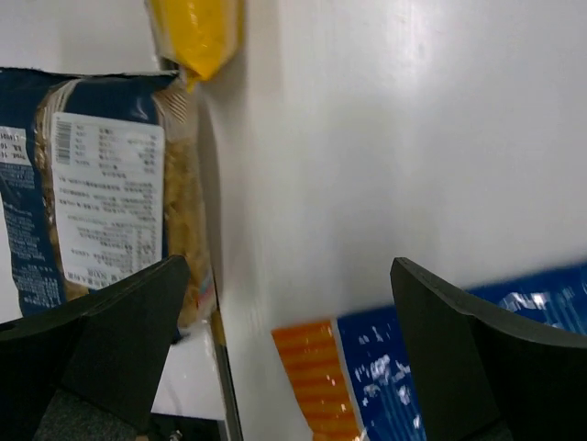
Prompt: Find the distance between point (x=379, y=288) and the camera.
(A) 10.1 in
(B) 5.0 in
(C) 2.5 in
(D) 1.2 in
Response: (A)

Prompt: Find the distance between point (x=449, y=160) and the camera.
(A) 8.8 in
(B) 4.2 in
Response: (A)

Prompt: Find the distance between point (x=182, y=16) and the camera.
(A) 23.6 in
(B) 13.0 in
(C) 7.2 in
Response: (C)

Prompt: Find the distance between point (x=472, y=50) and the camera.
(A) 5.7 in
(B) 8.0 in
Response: (B)

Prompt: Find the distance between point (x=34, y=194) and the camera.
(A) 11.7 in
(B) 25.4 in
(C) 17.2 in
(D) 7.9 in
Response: (D)

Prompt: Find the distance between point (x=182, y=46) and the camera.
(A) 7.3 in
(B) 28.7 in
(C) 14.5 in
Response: (A)

